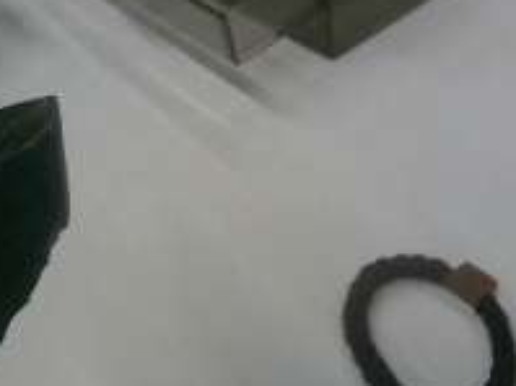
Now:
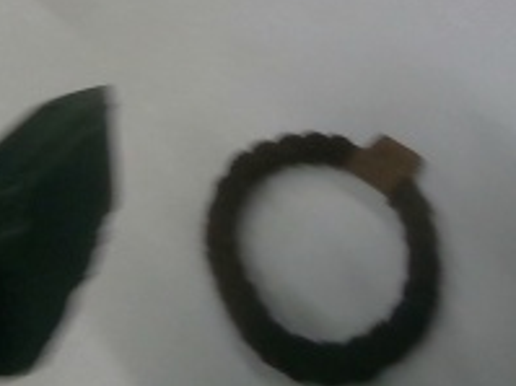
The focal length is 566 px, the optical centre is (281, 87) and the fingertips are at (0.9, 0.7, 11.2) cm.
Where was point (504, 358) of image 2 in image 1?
out of view
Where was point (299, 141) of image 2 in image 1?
[410, 260]
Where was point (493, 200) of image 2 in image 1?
out of view
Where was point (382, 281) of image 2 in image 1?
[474, 366]
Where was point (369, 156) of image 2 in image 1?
[459, 276]
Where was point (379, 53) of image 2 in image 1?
[463, 201]
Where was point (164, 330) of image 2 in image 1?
out of view
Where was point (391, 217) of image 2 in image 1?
[477, 322]
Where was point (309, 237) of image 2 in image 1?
[419, 331]
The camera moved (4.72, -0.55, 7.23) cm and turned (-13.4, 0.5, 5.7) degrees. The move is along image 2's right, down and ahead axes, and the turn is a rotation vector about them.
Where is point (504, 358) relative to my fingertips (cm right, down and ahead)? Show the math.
Same point in image 1: out of view, so can't triangulate
Depth ~ 12.3 cm
Right of the camera = (x - centre x) * depth / focal length = (504 - 281) * 12.3 / 566 = 4.8 cm
Down from the camera = (y - centre y) * depth / focal length = (358 - 87) * 12.3 / 566 = 5.9 cm
Offset = (right, down, depth) - fingertips = (4.8, 5.9, 12.3) - (0.9, 0.7, 11.2) = (3.9, 5.2, 1.1) cm
Is that point where the fingertips would close? no
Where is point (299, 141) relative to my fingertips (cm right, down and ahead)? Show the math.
Same point in image 1: (410, 260)
Lens distortion: small
Corrected for the turn = (410, 260) rotated by (13.4, -0.5, -5.7) degrees = (409, 110)
Disparity in x = 409 - 299 = 110 px
Pixels from centre = 409 - 281 = 128 px
Depth = (focal length * move right - pixels from centre * move ahead) / disparity = (566 * 4.72 - 128 * 7.23) / 110 = (2671.52 - 925.44) / 110 = 1746.08 / 110 = 15.9 cm
Right of the camera = (x - centre x) * depth / focal length = (299 - 281) * 15.9 / 566 = 0.5 cm
Down from the camera = (y - centre y) * depth / focal length = (141 - 87) * 15.9 / 566 = 1.5 cm
Offset = (right, down, depth) - fingertips = (0.5, 1.5, 15.9) - (0.9, 0.7, 11.2) = (-0.4, 0.8, 4.7) cm
Is that point where the fingertips would close? no
